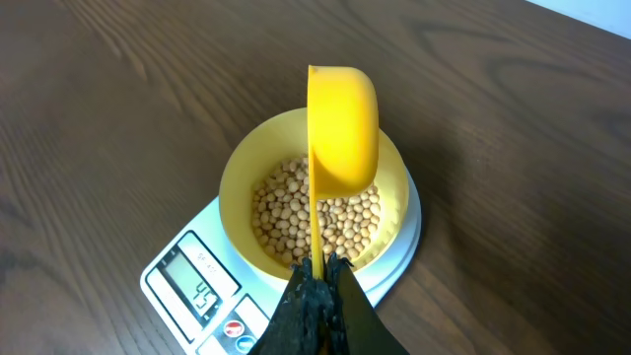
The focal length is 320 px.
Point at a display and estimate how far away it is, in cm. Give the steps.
Position in the image: (195, 290)
Opposite edges: (181, 291), (200, 276)
Size in pixels = √((200 - 181)² + (291 - 276)²) = 24 px
Real size ≈ 1.9 cm
Distance = focal length × real size / size in pixels = 320 × 1.9 / 24 = 25.3 cm
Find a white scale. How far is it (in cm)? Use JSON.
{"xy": [213, 301], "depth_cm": 24.0}
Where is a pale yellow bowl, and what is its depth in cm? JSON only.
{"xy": [274, 143], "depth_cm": 23.7}
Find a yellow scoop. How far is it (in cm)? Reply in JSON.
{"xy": [342, 117], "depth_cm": 13.2}
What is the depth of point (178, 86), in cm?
36.4
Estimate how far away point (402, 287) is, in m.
0.246
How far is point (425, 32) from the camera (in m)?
0.355
